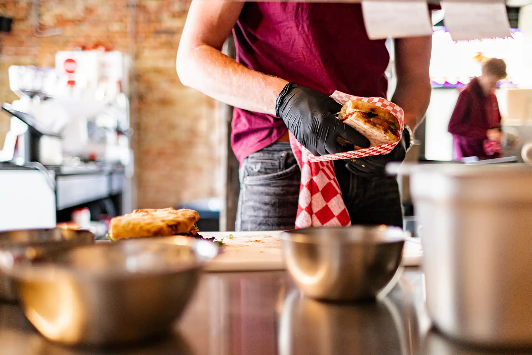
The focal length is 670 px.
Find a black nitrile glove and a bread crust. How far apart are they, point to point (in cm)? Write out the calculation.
Black nitrile glove: pixel (315, 121), depth ~ 115.3 cm
Bread crust: pixel (152, 223), depth ~ 104.6 cm
Difference in the image plane ~ 31.5 cm
Depth difference = 115.3 - 104.6 = 10.7 cm
Distance = sqrt(difference in the image plane**2 + depth difference**2) = sqrt(31.5**2 + 10.7**2) = 33.3 cm
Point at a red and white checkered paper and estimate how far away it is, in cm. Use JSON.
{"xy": [324, 174], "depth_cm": 134.8}
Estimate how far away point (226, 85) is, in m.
1.324
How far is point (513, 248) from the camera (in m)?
0.692
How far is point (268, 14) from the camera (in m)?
1.375
